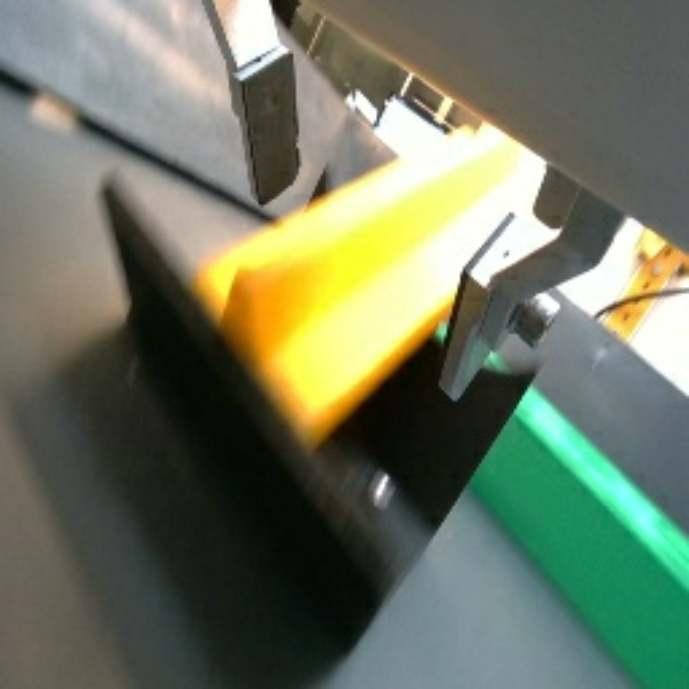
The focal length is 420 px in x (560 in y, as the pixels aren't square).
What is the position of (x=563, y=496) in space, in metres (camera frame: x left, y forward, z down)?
(-0.130, 0.239, 0.066)

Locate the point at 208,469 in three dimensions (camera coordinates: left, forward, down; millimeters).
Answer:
(39, 128, 29)

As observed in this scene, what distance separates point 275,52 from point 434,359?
0.345ft

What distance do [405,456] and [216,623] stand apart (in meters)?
0.10

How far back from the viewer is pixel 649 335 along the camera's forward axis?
0.58 m

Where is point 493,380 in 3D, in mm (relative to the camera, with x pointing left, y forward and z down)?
(-62, 166, 11)

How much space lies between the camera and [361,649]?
117mm

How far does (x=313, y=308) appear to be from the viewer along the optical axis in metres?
0.12

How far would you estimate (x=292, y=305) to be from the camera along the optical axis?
111 millimetres

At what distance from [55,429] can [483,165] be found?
0.524ft

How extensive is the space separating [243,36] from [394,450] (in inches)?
5.16

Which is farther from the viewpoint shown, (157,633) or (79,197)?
(79,197)

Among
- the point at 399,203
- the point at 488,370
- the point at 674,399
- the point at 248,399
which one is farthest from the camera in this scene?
the point at 674,399

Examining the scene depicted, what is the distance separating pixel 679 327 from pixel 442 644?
2.032 ft

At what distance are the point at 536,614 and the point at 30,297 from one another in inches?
9.16

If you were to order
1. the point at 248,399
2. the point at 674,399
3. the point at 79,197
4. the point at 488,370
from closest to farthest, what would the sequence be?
the point at 248,399
the point at 488,370
the point at 79,197
the point at 674,399

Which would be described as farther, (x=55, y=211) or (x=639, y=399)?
(x=639, y=399)

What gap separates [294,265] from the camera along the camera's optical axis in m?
0.11

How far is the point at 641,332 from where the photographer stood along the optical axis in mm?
578

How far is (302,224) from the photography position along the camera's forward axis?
12.0 cm

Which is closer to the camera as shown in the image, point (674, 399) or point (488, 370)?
point (488, 370)

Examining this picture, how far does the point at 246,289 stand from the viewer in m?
0.10

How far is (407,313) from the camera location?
0.13 metres
